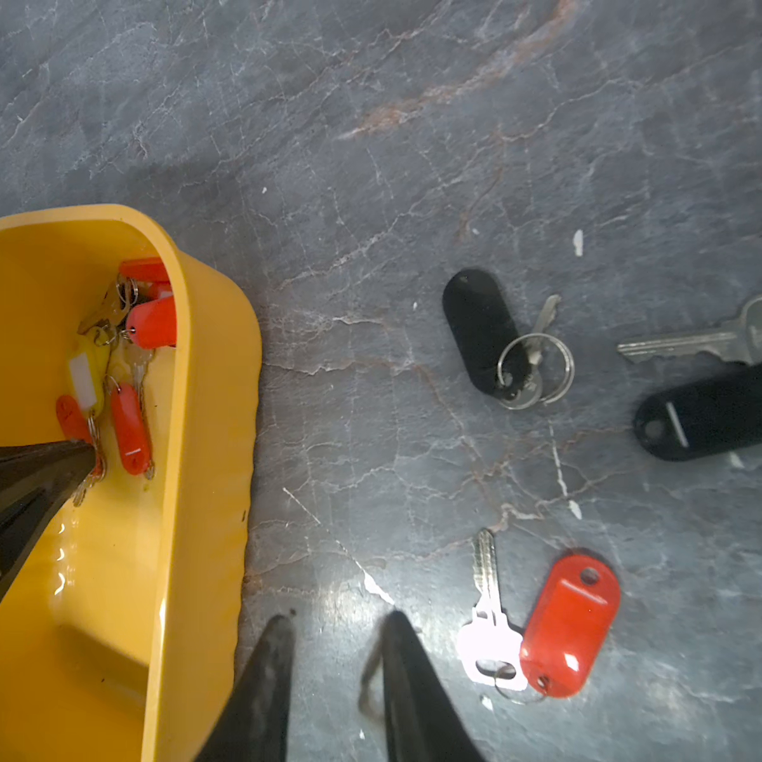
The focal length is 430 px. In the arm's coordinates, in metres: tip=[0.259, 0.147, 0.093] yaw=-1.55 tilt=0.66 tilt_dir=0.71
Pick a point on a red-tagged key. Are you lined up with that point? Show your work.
Red-tagged key: at (580, 596)
Where the gripper would land if it went straight down: (434, 518)
Gap right in the picture ≈ 0.052 m
Gap up in the picture ≈ -0.017 m
Picture right, in the arm's axes = (cos(yaw), sin(yaw)) = (cos(-1.55), sin(-1.55)) = (0.021, -1.000)
Picture up, in the arm's axes = (-sin(yaw), cos(yaw)) = (1.000, 0.021)
Move = gap right × picture right + gap up × picture up = 0.052 × (0.021, -1.000) + (-0.017) × (1.000, 0.021) = (-0.016, -0.052) m
Target = tip + move = (0.259, 0.147) + (-0.016, -0.052) = (0.243, 0.095) m
Distance to move = √((-0.016)² + (-0.052)²) = 0.054 m
Lined up (within 0.02 m)? 0.054 ≥ 0.02, so no
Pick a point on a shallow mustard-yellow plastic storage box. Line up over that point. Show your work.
Shallow mustard-yellow plastic storage box: at (110, 630)
Where the gripper would land if it went straight down: (434, 518)
Gap right in the picture ≈ -0.188 m
Gap up in the picture ≈ -0.083 m
Picture right, in the arm's axes = (cos(yaw), sin(yaw)) = (cos(-1.55), sin(-1.55)) = (0.021, -1.000)
Picture up, in the arm's axes = (-sin(yaw), cos(yaw)) = (1.000, 0.021)
Move = gap right × picture right + gap up × picture up = -0.188 × (0.021, -1.000) + (-0.083) × (1.000, 0.021) = (-0.087, 0.186) m
Target = tip + move = (0.259, 0.147) + (-0.087, 0.186) = (0.172, 0.333) m
Distance to move = √((-0.087)² + 0.186²) = 0.205 m
Lined up before the move (within 0.02 m)? 0.205 ≥ 0.02, so no
